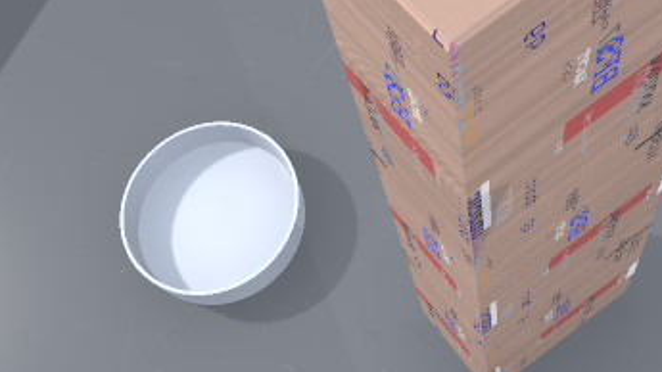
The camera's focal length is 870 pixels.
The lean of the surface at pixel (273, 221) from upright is 90°.
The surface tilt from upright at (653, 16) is 0°.
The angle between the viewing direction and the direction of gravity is 26°.
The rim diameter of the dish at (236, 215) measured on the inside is 7 centimetres.
